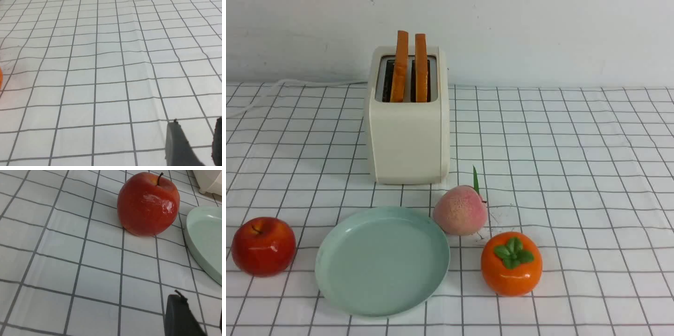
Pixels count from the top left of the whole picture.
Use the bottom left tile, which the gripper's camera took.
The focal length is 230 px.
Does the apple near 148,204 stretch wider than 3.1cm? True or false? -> true
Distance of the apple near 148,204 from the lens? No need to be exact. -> approx. 10in
